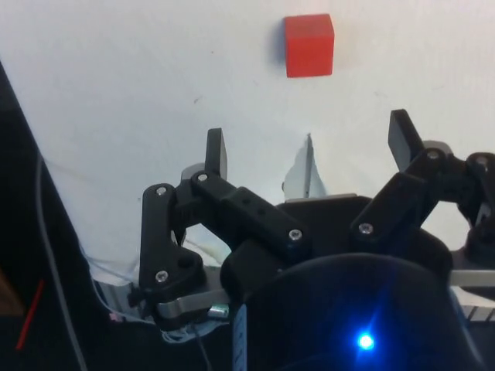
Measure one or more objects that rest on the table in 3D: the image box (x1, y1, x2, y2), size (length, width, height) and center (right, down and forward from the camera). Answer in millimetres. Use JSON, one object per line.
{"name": "red cube", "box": [285, 14, 334, 77], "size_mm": [49, 49, 52], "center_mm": [66, -154, 516]}

